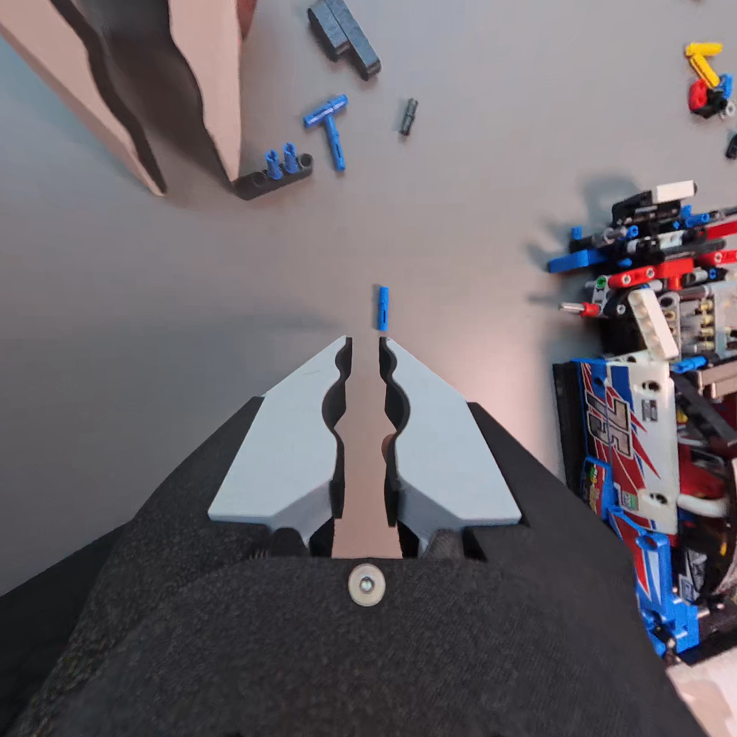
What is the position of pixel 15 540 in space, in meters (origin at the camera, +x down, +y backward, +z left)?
(0.083, -0.150, 0.171)

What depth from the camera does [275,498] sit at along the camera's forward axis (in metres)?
0.07

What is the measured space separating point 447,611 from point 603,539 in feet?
0.12

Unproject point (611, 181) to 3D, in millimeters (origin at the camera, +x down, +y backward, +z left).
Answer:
(-114, -189, -149)

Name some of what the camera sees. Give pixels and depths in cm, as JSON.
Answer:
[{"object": "lone blue pin", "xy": [383, 308], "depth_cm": 16.6}, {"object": "small black pin", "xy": [407, 116], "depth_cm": 15.7}, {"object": "half-built car model", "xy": [658, 319], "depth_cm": 16.0}]

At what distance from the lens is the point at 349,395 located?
174mm

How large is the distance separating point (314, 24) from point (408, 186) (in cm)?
8.3

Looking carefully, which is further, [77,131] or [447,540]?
[77,131]

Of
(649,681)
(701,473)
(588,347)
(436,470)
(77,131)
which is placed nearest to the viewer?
(649,681)

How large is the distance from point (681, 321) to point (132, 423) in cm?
29.7

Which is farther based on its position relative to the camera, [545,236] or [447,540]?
[545,236]

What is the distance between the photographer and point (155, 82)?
0.14 meters

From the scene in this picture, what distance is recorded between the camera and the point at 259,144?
0.494 feet

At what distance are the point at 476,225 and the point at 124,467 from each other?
227 millimetres

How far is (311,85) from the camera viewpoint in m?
0.15

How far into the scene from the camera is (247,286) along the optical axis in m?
0.16

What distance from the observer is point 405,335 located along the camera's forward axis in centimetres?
17.6

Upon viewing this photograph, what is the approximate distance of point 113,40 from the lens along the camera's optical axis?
0.441 feet
